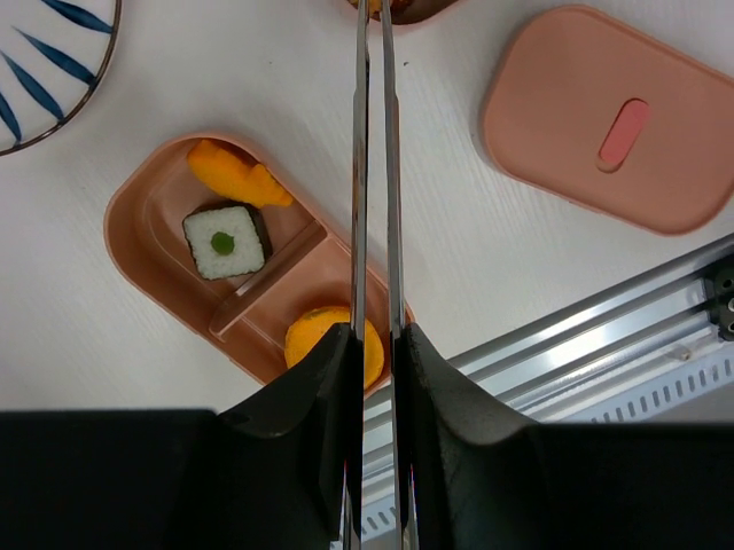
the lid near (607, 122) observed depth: 27.9 centimetres
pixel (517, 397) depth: 36.0 centimetres
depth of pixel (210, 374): 32.2 centimetres
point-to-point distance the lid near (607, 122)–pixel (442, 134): 10.5 centimetres
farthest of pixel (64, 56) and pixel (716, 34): Pixel (716, 34)
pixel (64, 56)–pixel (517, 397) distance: 37.3 centimetres
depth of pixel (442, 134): 27.7 centimetres
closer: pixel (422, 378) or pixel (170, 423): Pixel (170, 423)
